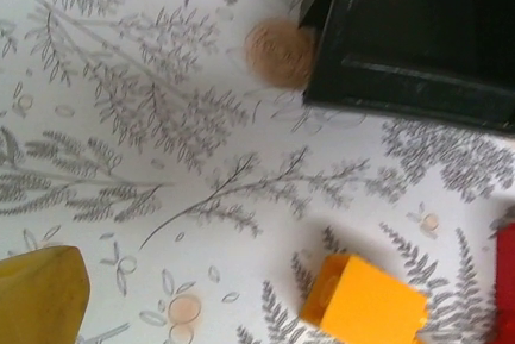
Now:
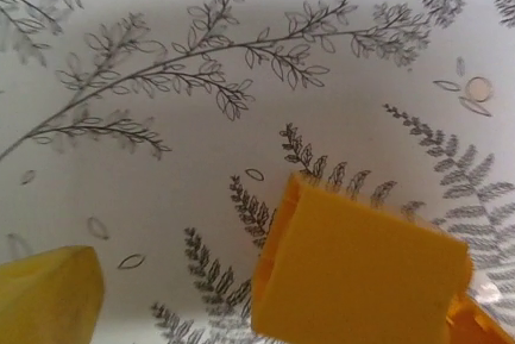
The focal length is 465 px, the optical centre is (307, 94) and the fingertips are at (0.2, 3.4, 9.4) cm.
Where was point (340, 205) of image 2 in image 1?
[367, 266]
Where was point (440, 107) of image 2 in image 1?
[410, 229]
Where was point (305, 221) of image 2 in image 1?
[350, 272]
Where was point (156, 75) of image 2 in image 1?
[260, 188]
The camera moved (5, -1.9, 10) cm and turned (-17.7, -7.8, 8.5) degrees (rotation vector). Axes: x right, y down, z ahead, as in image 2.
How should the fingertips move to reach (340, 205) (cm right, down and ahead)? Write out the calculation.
Match in image 1: (367, 266)
Lens distortion: small
Corrected for the turn = (367, 266) rotated by (17.7, 7.8, -8.5) degrees = (441, 103)
Shift in y = 103 - 205 = -102 px
Pixels from centre = 103 - 94 = 9 px
Depth = (focal length * move down - pixels from centre * move ahead) / shift = (465 * (-1.9) - 9 * 10) / (-102) = (-883.5 - 90) / (-102) = -973.5 / (-102) = 9.5 cm
Right of the camera = (x - centre x) * depth / focal length = (340 - 307) * 9.5 / 465 = 0.7 cm
Down from the camera = (y - centre y) * depth / focal length = (205 - 94) * 9.5 / 465 = 2.3 cm
Offset = (right, down, depth) - fingertips = (0.7, 2.3, 9.5) - (0.2, 3.4, 9.4) = (0.5, -1.1, 0.1) cm
Would closing now pinch that exact spot? maybe
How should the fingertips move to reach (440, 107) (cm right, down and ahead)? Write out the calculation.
Match in image 1: (410, 229)
Lens distortion: small
Corrected for the turn = (410, 229) rotated by (17.7, 7.8, -8.5) degrees = (483, 63)
Shift in y = 63 - 107 = -44 px
Pixels from centre = 63 - 94 = -31 px
Depth = (focal length * move down - pixels from centre * move ahead) / shift = (465 * (-1.9) - (-31) * 10) / (-44) = (-883.5 - (-310)) / (-44) = -573.5 / (-44) = 13.0 cm
Right of the camera = (x - centre x) * depth / focal length = (440 - 307) * 13.0 / 465 = 3.7 cm
Down from the camera = (y - centre y) * depth / focal length = (107 - 94) * 13.0 / 465 = 0.4 cm
Offset = (right, down, depth) - fingertips = (3.7, 0.4, 13.0) - (0.2, 3.4, 9.4) = (3.5, -3.0, 3.6) cm
Would closing now pinch that exact spot? no
